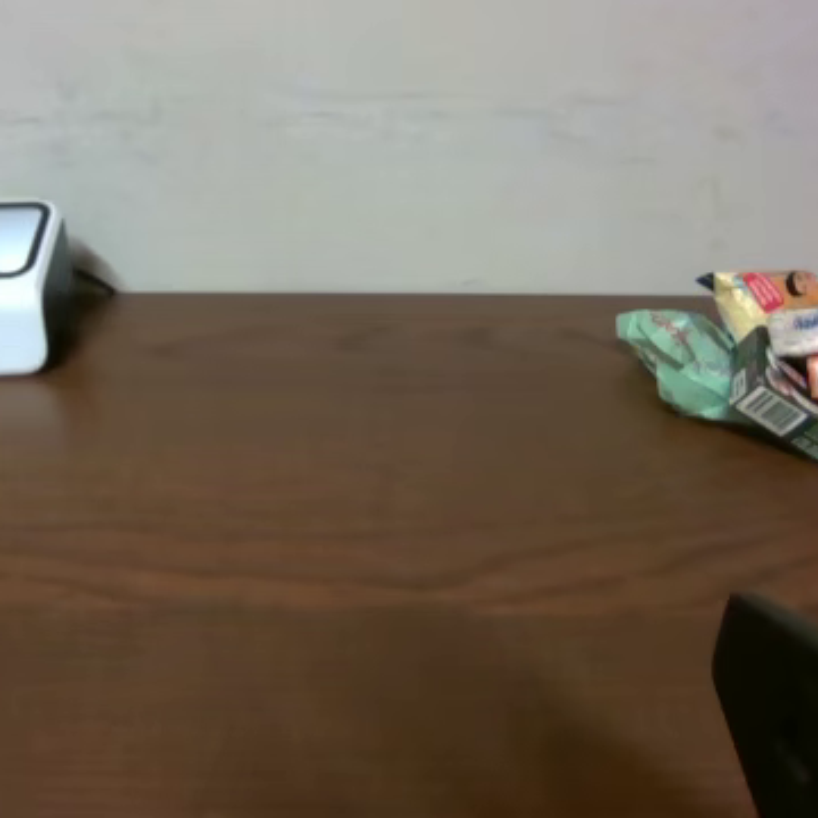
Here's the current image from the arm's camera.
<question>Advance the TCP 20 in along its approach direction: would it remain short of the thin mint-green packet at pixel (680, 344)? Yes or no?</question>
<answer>No</answer>
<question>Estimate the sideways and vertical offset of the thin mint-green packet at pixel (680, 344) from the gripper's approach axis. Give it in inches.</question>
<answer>Right by 8.8 in and down by 3.4 in</answer>
